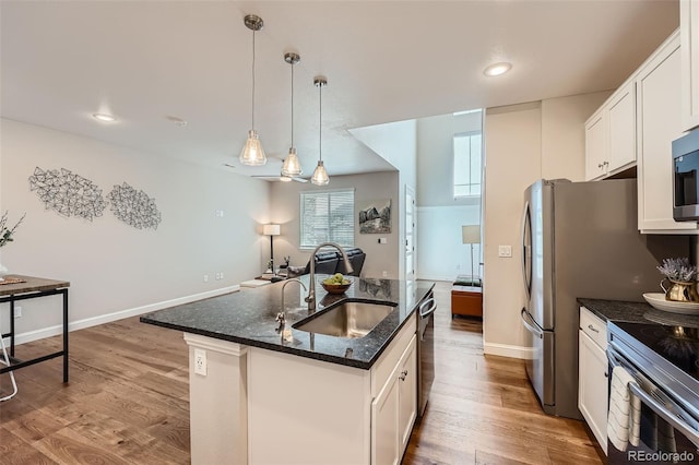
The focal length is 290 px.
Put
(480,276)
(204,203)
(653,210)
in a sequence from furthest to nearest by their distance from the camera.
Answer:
(480,276)
(204,203)
(653,210)

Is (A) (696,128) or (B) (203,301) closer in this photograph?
(A) (696,128)

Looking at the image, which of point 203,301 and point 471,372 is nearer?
point 203,301

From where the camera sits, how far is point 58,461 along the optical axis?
1.71m

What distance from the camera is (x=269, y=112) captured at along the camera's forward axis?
3189 millimetres

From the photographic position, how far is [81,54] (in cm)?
210

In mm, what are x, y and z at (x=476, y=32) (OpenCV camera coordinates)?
(803, -1265, 1859)

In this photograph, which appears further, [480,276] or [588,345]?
[480,276]

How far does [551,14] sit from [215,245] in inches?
234

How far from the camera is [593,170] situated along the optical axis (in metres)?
2.49

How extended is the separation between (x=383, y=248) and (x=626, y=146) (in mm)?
4649

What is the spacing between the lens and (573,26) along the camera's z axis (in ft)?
5.94

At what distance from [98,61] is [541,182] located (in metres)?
3.41

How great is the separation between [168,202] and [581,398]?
18.9 ft

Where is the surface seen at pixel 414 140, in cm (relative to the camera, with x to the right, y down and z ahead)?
(167, -237, 757)

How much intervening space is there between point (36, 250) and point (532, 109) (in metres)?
5.79

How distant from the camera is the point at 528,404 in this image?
2.23 metres

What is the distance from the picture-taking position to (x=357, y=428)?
3.75ft

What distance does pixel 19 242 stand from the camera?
338cm

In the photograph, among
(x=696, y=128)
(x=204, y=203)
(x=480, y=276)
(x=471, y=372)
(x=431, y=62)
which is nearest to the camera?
(x=696, y=128)

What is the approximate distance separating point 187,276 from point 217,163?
2159mm

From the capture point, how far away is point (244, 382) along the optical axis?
53.2 inches

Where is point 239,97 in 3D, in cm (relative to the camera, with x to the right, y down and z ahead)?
(-105, -129, 283)
